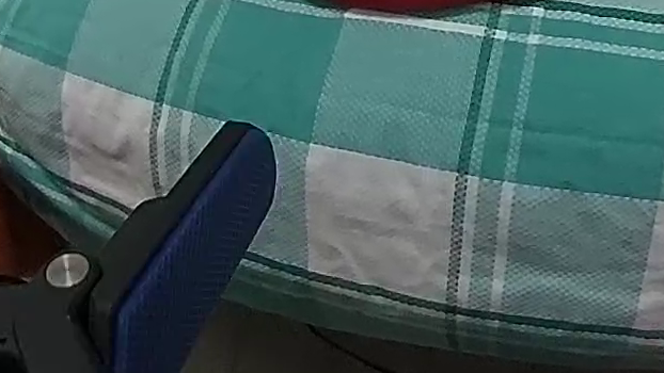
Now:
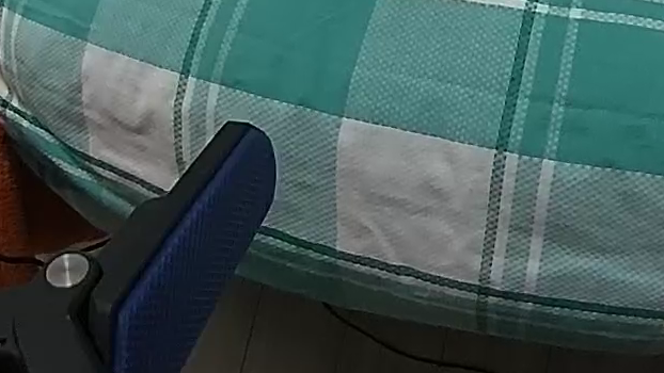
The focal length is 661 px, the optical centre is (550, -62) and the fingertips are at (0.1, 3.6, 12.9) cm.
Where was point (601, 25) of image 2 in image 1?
[558, 50]
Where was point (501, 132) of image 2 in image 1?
[462, 156]
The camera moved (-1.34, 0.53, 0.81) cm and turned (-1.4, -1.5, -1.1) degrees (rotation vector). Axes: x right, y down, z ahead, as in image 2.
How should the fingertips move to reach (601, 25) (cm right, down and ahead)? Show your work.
In image 1: (558, 50)
Lens distortion: small
With the camera's turn undone = (558, 50) rotated by (1.4, 1.5, 1.1) degrees = (573, 34)
Parallax in x = 573 - 601 = -28 px
Pixels from centre = 573 - 550 = 23 px
Depth = (focal length × move right - pixels from centre × move ahead) / parallax = (661 × (-1.34) - 23 × 0.81) / (-28) = (-885.74 - 18.63) / (-28) = -904.37 / (-28) = 32.3 cm
Right of the camera = (x - centre x) × depth / focal length = (601 - 550) × 32.3 / 661 = 2.5 cm
Down from the camera = (y - centre y) × depth / focal length = (25 - (-62)) × 32.3 / 661 = 4.3 cm
From the fingertips = (right, down, depth) - fingertips = (2.5, 4.3, 32.3) - (0.1, 3.6, 12.9) = (2.4, 0.7, 19.4) cm
Would the fingertips close on that exact spot? no
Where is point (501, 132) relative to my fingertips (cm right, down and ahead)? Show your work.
In image 1: (462, 156)
Lens distortion: too large to triangulate
Estimated depth ≈ 29.5 cm
Right of the camera ≈ -2.2 cm
Down from the camera ≈ 9.0 cm
From the fingertips = (right, down, depth) - fingertips = (-2.2, 9.0, 29.5) - (0.1, 3.6, 12.9) = (-2.3, 5.4, 16.6) cm
Would the fingertips close on that exact spot? no
